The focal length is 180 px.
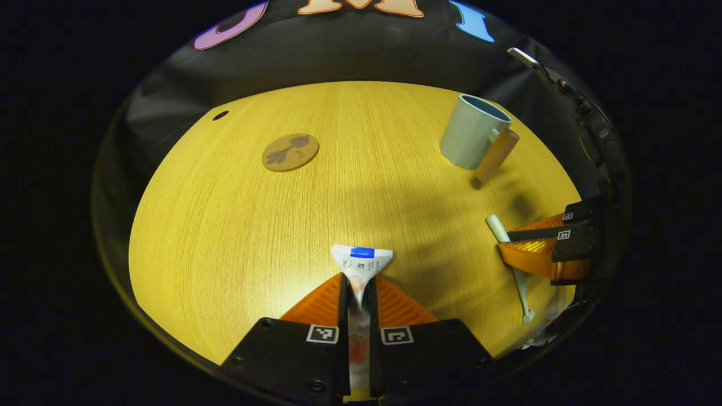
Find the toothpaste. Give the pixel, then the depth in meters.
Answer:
(361,261), 0.132 meters

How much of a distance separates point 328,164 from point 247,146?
0.14 m

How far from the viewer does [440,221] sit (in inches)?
6.15

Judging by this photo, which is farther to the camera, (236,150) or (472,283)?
(236,150)

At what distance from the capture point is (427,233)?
0.15 meters

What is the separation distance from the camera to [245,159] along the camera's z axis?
19.5 cm

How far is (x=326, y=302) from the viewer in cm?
9.5

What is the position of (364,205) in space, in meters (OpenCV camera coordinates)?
(0.003, 0.000, 0.163)

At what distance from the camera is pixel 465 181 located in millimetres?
185

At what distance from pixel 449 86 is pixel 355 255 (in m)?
0.60

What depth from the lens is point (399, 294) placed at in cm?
10.5

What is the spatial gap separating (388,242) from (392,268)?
2.5 cm

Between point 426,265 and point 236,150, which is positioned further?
point 236,150

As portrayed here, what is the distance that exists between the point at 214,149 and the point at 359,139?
0.25 meters

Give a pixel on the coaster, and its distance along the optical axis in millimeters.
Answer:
(290, 152), 196 millimeters

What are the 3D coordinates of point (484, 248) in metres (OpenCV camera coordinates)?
(0.121, 0.047, 0.142)

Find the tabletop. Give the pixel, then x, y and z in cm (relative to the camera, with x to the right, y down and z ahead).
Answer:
(236, 226), at (-12.2, 2.3, 14.6)

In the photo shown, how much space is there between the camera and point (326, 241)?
144 mm

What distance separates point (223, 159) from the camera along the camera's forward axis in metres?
0.20
